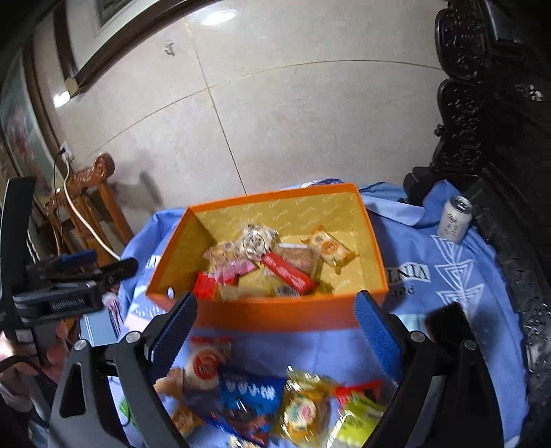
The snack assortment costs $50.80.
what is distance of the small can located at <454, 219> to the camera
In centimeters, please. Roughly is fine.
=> Relative to the camera, the small can located at <454, 219> sits at a depth of 29 cm.
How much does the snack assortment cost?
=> The snack assortment costs $50.80.
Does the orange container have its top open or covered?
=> Its top is open.
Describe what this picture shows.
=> A black gripper reaches over a blue patterned cloth with colourful snack packets in front of an orange container holding more packets, with a can to the right and a tiled wall behind.
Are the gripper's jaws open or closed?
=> They are open.
